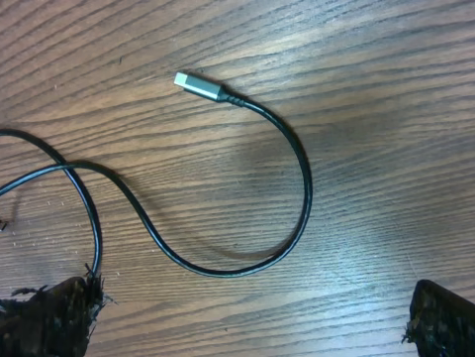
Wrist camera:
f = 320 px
Operator: Sideways, where's the silver plug @ (194, 86) compared to the fingertips? Use millimeters. No need to be exact. Digits only. Use signs: + is right.
Robot: -37
Operator: Self-check: in my camera frame, up or down to aim at the silver plug @ (194, 86)?
Robot: up
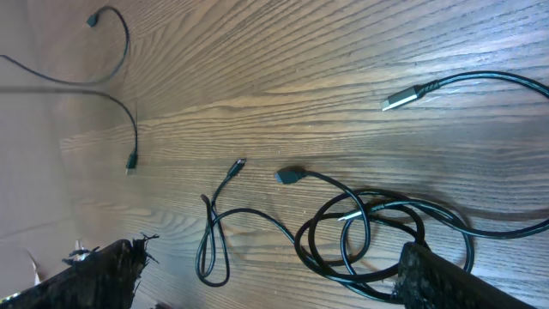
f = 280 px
Operator: Sideways, where's the silver-tipped plug @ (399, 99) compared to the fingertips? Use millimeters. No need to be exact. Digits only. Positive means right.
Robot: 99
Operator: Self-check: in my camera frame, up or down to aim at the silver-tipped plug @ (399, 99)?
Robot: up
